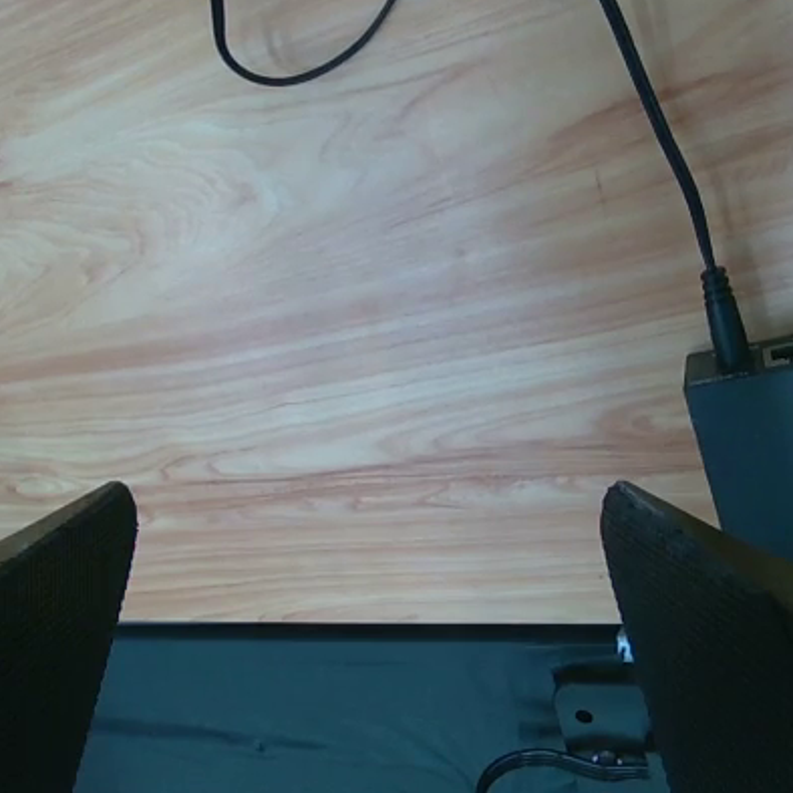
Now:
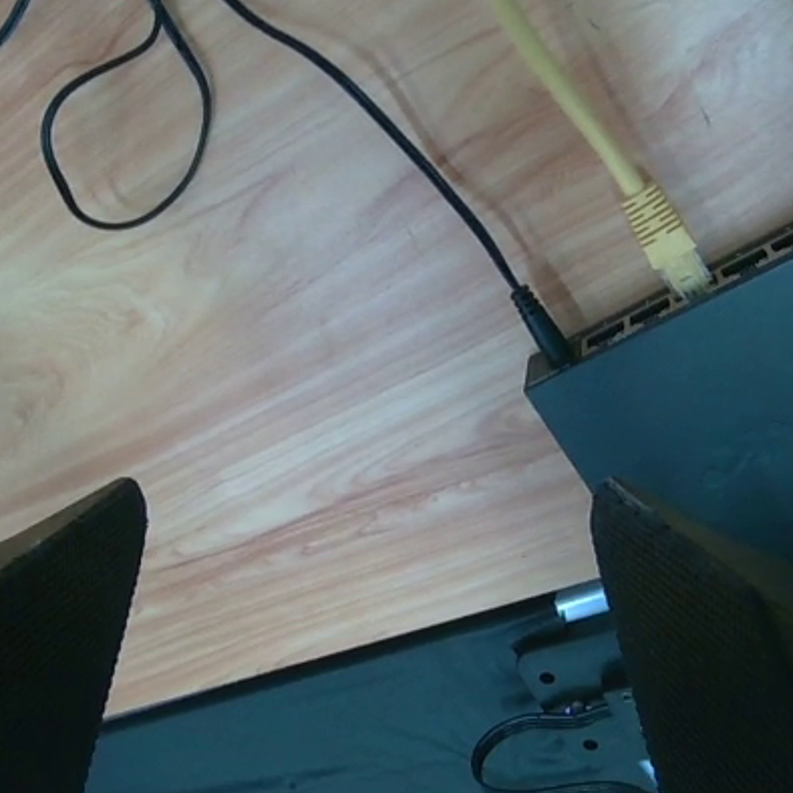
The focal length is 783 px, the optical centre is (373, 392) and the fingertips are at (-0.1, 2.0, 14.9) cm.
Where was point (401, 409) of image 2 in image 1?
[516, 376]
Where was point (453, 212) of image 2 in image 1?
[663, 160]
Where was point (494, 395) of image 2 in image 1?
[628, 388]
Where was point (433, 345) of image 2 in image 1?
[579, 312]
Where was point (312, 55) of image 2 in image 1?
out of view
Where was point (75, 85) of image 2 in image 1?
out of view
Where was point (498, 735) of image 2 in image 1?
[509, 764]
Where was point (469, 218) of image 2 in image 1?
[682, 172]
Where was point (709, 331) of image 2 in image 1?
out of view
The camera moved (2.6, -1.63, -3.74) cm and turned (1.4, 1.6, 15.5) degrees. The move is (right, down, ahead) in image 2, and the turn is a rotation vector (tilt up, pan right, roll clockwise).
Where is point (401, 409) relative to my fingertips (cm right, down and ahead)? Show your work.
In image 1: (516, 376)
Lens distortion: small
Without the rotation = (516, 376) rotated by (-1.4, -1.6, -15.5) degrees = (487, 360)
Parallax in x = 487 − 401 = 86 px
Pixels from centre = 487 − 373 = 114 px
Depth = (focal length × move right − pixels from centre × move ahead) / parallax = (783 × 2.6 − 114 × (-3.74)) / 86 = (2035.8 − (-426.36)) / 86 = 2462.16 / 86 = 28.6 cm
Right of the camera = (x − centre x) × depth / focal length = (401 − 373) × 28.6 / 783 = 1.0 cm
Down from the camera = (y − centre y) × depth / focal length = (409 − 392) × 28.6 / 783 = 0.6 cm
From the fingertips = (right, down, depth) − fingertips = (1.0, 0.6, 28.6) − (-0.1, 2.0, 14.9) = (1.1, -1.4, 13.7) cm
Would the fingertips close on that exact spot? no
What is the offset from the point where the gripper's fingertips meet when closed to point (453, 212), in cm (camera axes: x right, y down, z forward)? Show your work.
In image 1: (663, 160)
Lens distortion: small
Without the rotation = (663, 160) rotated by (-1.4, -1.6, -15.5) degrees = (568, 118)
Parallax in x = 568 − 453 = 115 px
Pixels from centre = 568 − 373 = 195 px
Depth = (focal length × move right − pixels from centre × move ahead) / parallax = (783 × 2.6 − 195 × (-3.74)) / 115 = (2035.8 − (-729.3)) / 115 = 2765.1 / 115 = 24.0 cm
Right of the camera = (x − centre x) × depth / focal length = (453 − 373) × 24.0 / 783 = 2.5 cm
Down from the camera = (y − centre y) × depth / focal length = (212 − 392) × 24.0 / 783 = -5.5 cm
From the fingertips = (right, down, depth) − fingertips = (2.5, -5.5, 24.0) − (-0.1, 2.0, 14.9) = (2.6, -7.5, 9.1) cm
Would the fingertips close on that exact spot? no
